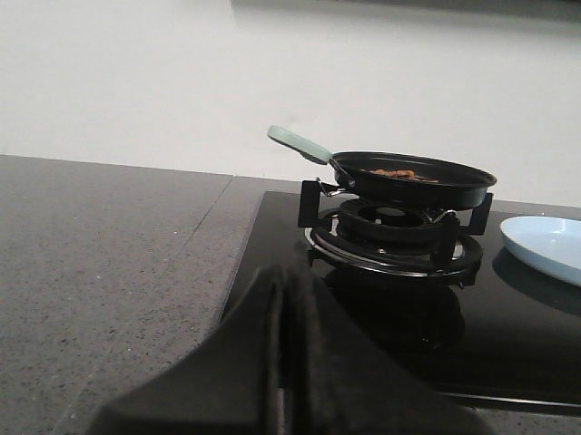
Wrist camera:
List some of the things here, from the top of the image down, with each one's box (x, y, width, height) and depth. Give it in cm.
1. black frying pan: [268, 126, 228, 84], 38.3 cm
2. brown food: [369, 169, 69, 13], 45.6 cm
3. black gas stove: [225, 181, 356, 234], 46.0 cm
4. white plate: [500, 216, 81, 70], 51.0 cm

